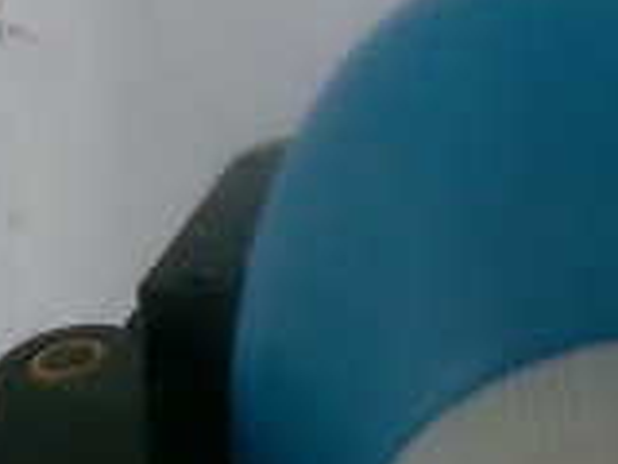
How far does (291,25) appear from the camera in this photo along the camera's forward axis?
209 millimetres

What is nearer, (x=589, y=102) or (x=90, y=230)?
(x=589, y=102)

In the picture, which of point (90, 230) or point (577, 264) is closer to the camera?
point (577, 264)

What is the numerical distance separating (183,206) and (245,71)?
1.57 inches

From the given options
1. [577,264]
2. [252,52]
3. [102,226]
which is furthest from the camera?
[102,226]

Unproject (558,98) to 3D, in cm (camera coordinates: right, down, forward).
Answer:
(2.3, -1.2, 7.3)

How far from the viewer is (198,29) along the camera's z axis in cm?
21.4

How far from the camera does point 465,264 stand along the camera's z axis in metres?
0.069

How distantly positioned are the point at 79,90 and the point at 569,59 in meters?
0.171

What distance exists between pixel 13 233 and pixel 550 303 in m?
0.199

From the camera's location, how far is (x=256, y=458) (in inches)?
3.12

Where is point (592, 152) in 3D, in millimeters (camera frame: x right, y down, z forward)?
(25, -7, 70)

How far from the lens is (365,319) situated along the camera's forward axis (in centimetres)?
7.2

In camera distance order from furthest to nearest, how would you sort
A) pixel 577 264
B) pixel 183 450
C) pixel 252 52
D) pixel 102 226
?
pixel 102 226 > pixel 252 52 > pixel 183 450 > pixel 577 264

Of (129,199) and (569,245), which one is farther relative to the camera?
(129,199)

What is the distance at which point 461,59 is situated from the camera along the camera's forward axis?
78mm

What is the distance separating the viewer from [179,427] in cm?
8.7

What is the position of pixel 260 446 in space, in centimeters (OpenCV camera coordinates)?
(-0.4, 1.9, 7.9)

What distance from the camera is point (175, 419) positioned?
0.087 m

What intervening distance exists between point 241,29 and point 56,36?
4.7 cm

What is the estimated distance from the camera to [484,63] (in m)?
0.077

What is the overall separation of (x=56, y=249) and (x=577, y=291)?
19.4cm
